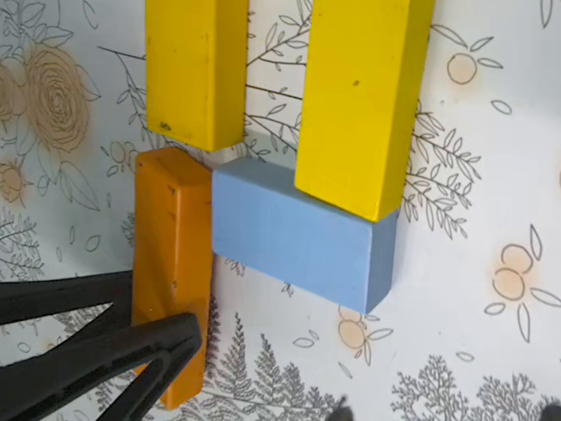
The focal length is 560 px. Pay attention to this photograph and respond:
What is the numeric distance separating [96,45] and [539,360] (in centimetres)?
18.9

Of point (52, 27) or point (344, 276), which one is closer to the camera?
point (344, 276)

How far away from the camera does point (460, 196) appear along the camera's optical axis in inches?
6.05

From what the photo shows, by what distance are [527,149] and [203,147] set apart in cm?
10.4

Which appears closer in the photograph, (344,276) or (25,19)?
(344,276)

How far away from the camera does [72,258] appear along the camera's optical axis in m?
0.286

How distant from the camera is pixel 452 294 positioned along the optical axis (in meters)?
0.166

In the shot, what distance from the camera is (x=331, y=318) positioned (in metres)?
0.200

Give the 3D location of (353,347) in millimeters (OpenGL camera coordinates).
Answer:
(27, -42, -198)

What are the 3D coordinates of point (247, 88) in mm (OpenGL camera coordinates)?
(-9, 38, -193)

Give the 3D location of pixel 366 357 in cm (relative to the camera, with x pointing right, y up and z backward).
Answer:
(3.1, -4.5, -19.6)

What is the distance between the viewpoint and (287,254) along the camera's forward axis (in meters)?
0.184

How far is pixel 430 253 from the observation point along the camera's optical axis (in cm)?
16.7

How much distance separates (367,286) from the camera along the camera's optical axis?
169mm

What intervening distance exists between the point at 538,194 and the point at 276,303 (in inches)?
4.20

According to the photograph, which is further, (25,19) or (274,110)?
(25,19)

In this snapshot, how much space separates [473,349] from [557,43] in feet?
0.293

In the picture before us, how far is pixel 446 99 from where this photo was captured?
0.482ft

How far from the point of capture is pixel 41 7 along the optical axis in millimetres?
246

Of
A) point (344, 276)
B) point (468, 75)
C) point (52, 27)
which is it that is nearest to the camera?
point (468, 75)

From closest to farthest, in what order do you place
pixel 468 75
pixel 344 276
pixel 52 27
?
pixel 468 75 → pixel 344 276 → pixel 52 27

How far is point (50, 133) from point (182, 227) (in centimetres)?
9.5

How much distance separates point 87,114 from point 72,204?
4.2cm
